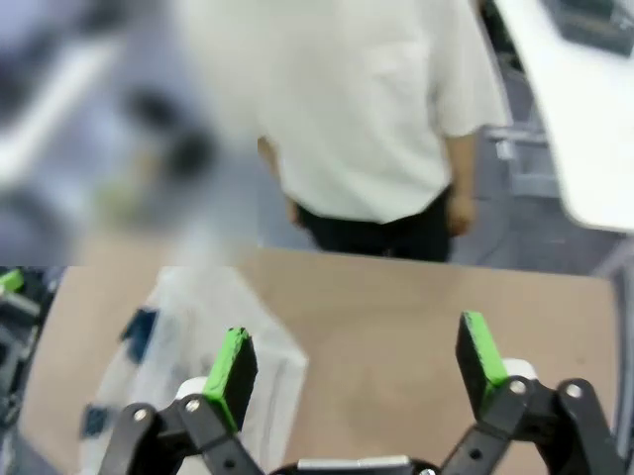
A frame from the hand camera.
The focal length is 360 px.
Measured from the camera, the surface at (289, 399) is 0.502 m away.
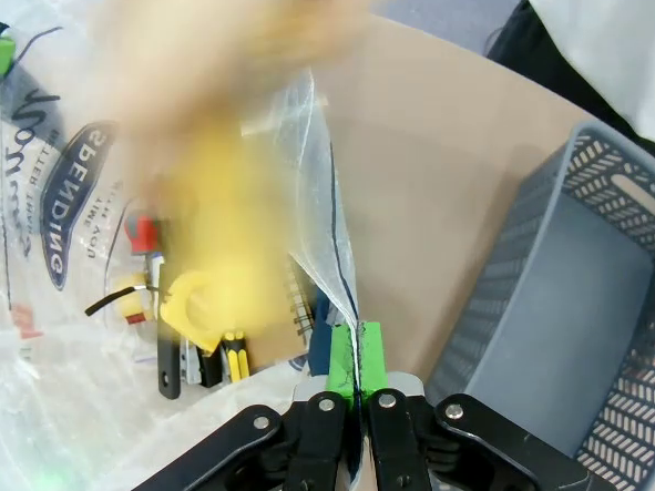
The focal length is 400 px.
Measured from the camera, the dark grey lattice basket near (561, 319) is 0.353 m away.
